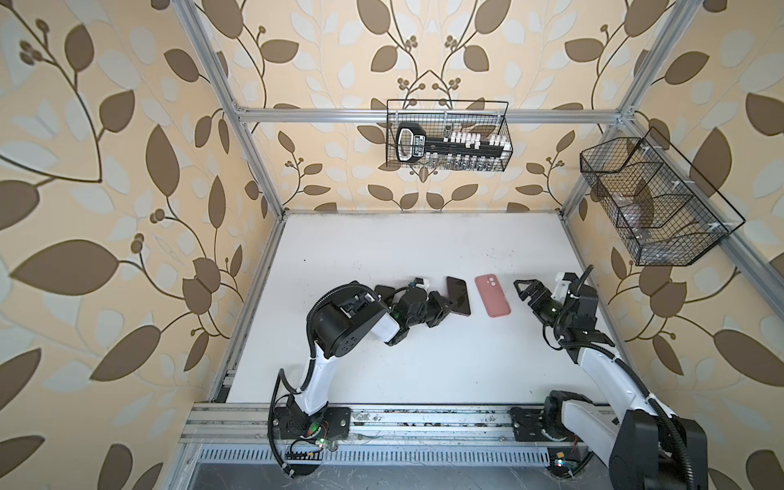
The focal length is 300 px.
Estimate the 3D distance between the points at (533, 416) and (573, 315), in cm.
30.1
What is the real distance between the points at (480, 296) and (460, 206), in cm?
41.2
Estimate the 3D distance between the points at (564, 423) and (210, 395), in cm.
91.2
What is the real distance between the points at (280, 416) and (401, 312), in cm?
40.1
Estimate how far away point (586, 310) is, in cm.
65.1
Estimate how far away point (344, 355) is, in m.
0.56
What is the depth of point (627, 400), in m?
0.47
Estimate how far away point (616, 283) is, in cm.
97.3
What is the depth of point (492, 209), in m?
1.25
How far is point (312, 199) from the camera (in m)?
1.22
